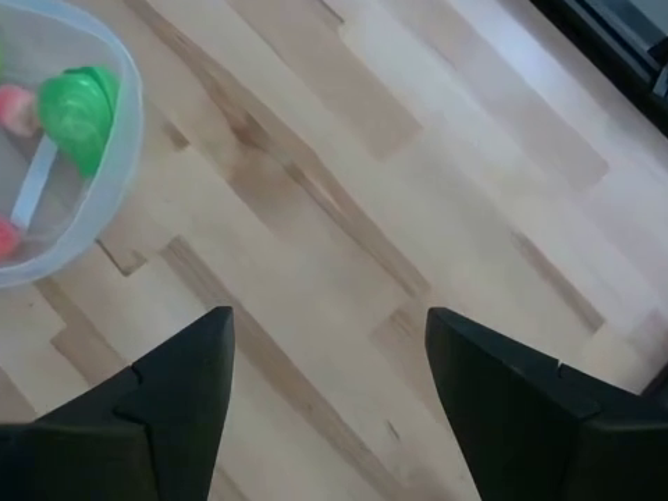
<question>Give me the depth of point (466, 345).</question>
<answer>0.089 m</answer>
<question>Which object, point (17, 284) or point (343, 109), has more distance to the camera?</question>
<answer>Point (343, 109)</answer>
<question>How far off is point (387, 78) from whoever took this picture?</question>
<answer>0.335 m</answer>
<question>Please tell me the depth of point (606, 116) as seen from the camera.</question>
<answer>0.355 m</answer>
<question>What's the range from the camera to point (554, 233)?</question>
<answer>0.330 m</answer>
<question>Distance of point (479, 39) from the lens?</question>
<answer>0.352 m</answer>
